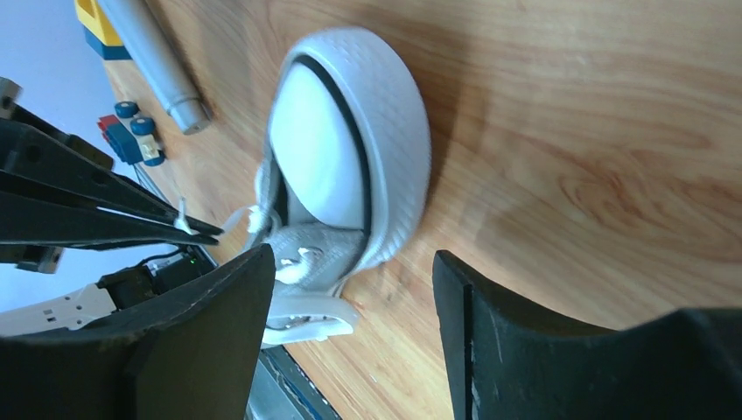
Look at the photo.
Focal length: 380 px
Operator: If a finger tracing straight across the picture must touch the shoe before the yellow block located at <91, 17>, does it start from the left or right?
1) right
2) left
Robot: 1
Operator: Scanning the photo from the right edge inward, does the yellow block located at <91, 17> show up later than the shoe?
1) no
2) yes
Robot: 2
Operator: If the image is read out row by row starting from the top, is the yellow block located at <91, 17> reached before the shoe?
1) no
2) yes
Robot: 2
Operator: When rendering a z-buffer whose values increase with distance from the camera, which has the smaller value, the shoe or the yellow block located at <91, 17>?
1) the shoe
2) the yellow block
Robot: 1
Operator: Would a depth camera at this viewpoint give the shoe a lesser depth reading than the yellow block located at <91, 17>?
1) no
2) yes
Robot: 2
